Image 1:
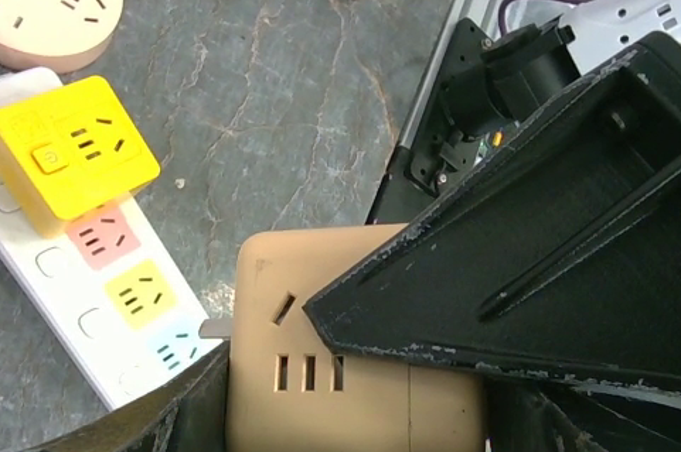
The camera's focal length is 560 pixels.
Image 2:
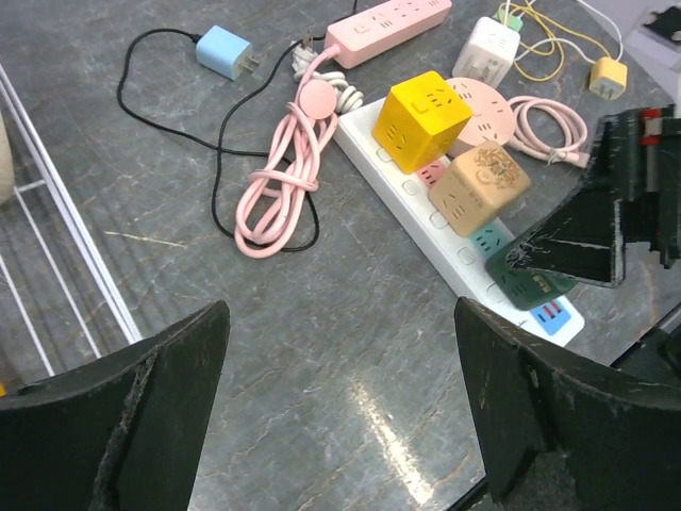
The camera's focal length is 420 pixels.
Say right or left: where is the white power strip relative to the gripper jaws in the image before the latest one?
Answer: Left.
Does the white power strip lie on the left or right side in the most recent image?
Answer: Right.
